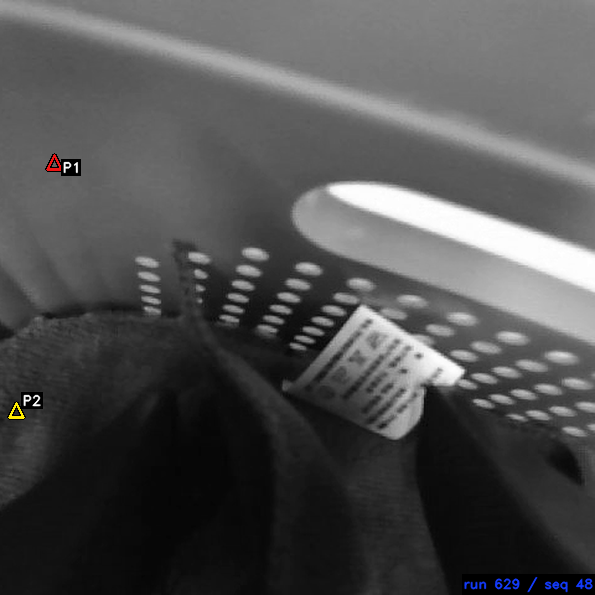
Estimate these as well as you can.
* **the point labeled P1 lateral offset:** left by 3.7 centimeters
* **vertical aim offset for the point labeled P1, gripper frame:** up by 5.5 centimeters
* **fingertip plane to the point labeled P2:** 1.4 centimeters
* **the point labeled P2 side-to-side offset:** left by 6.1 centimeters
